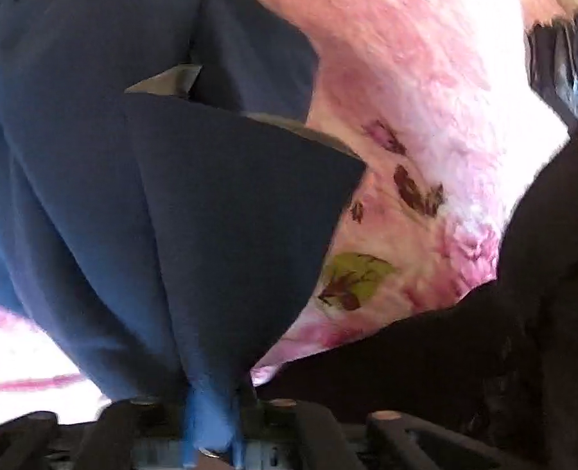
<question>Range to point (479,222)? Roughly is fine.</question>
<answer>The camera is separated from point (479,222) by 0.49 m.</answer>
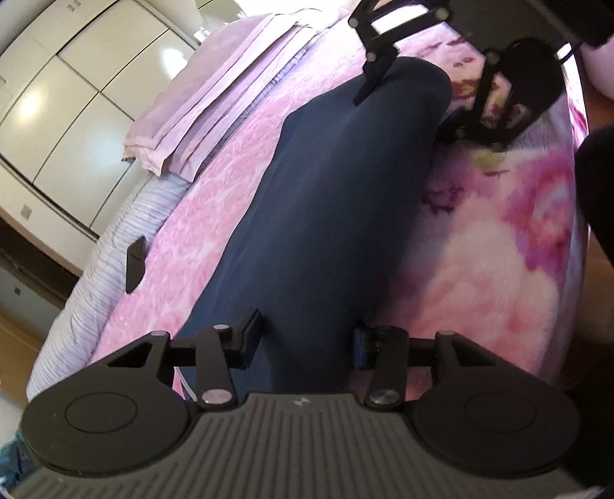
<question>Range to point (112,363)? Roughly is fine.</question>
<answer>The camera is separated from point (112,363) by 0.07 m.</answer>
